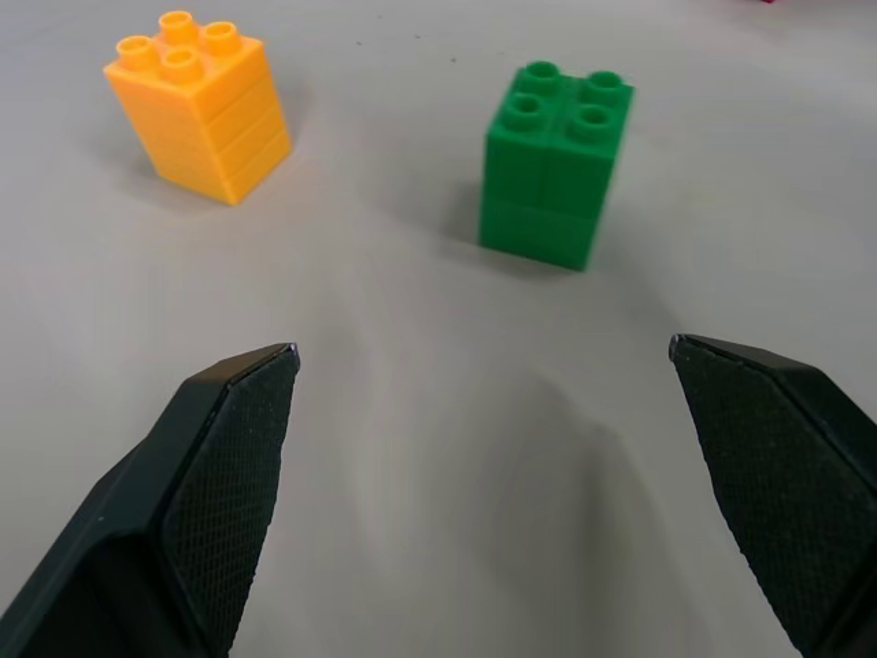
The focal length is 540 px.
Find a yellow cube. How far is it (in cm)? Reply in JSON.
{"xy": [200, 118], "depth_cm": 15.1}
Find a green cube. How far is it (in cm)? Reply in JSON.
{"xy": [555, 165], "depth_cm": 13.2}
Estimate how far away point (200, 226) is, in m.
0.173
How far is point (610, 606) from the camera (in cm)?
10.1
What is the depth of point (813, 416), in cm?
6.6
